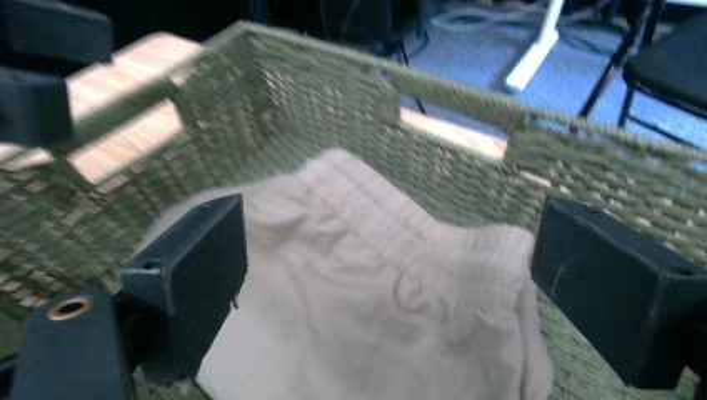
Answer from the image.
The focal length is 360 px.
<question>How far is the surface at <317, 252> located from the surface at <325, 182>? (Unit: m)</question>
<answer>0.050 m</answer>
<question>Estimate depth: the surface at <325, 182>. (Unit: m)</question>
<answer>0.257 m</answer>
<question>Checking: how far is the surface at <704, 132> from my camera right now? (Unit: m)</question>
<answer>1.105 m</answer>
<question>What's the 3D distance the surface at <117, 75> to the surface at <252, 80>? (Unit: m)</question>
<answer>0.312 m</answer>
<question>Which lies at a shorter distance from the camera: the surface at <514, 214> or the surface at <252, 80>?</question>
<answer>the surface at <514, 214></answer>
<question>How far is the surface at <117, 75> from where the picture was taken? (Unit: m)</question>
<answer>0.506 m</answer>
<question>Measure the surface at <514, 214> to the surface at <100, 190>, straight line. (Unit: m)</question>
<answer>0.297 m</answer>
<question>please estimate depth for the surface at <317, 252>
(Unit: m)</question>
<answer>0.243 m</answer>
